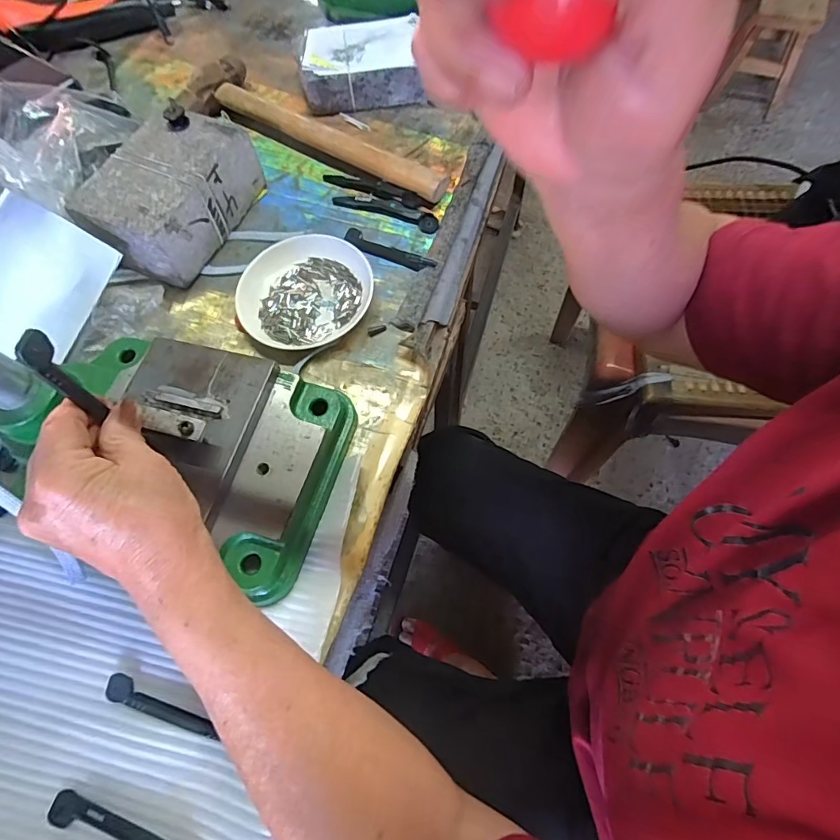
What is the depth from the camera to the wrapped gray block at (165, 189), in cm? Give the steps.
Opposite edges: (243, 129), (125, 266)
Physical span across the line of sight ≈ 17.2 cm
Span in pixels = √((243 − 125)² + (266 − 129)²) = 181 px
Focal length ≈ 470 px
Depth = focal length × physical span ÷ span in pixels = 470 × 17.2 ÷ 181 = 44.7 cm
